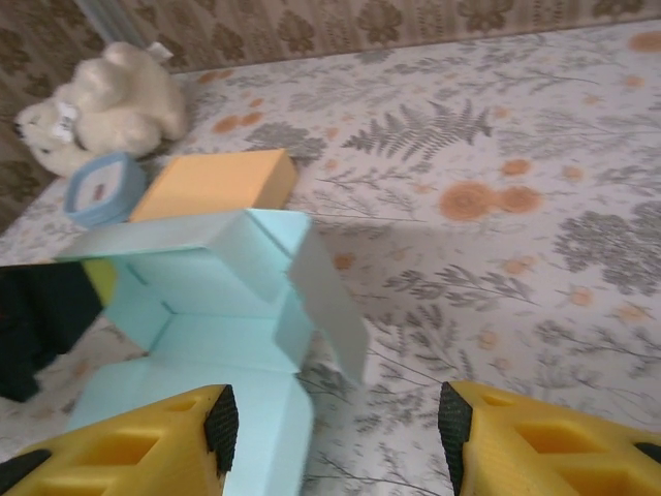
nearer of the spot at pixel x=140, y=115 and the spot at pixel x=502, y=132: the spot at pixel x=502, y=132
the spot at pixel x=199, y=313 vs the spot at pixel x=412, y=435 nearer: the spot at pixel x=412, y=435
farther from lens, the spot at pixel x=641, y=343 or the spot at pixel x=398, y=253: the spot at pixel x=398, y=253
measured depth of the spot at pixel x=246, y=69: 25.9 inches
